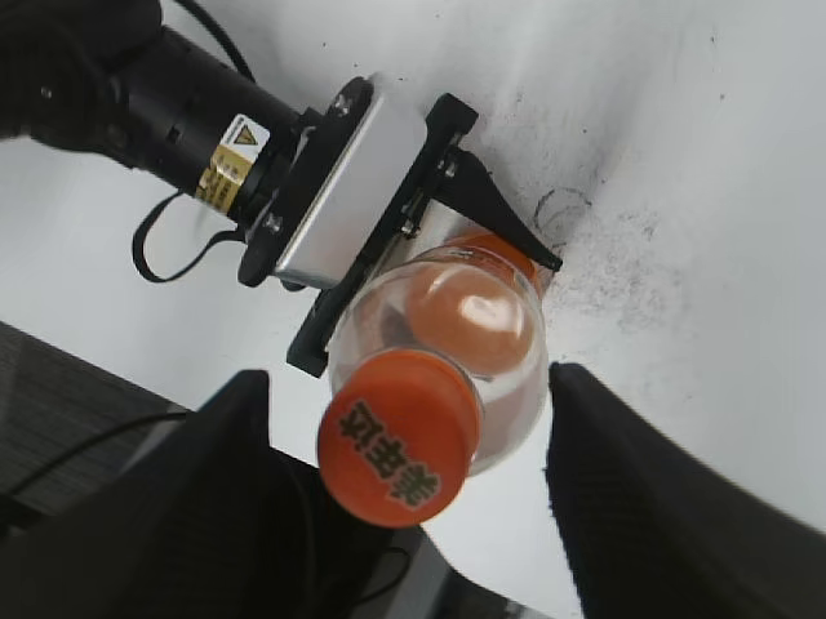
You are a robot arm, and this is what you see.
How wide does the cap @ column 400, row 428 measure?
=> 2.6 centimeters
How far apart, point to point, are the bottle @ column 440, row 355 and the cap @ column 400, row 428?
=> 1.8 centimeters
